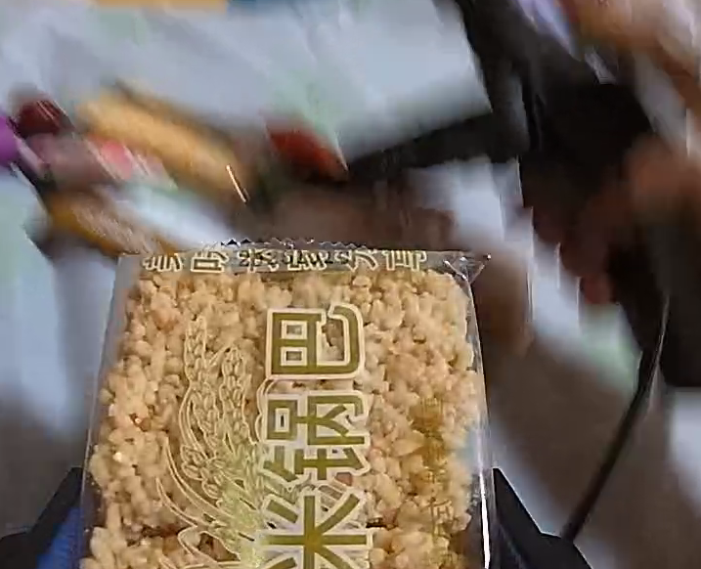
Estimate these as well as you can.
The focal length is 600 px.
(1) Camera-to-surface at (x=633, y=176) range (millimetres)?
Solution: Somewhere near 188 mm.
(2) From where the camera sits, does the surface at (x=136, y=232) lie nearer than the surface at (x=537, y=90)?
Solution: No.
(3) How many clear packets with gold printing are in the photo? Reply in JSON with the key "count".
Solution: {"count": 1}
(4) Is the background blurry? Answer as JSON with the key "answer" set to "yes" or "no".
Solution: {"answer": "yes"}
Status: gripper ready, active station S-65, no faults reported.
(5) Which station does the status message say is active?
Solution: The active station is S-65.
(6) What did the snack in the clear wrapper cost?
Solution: The photo can't tell me what the snack cost.
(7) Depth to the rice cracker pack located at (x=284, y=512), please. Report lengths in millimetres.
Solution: About 99 mm from the camera.
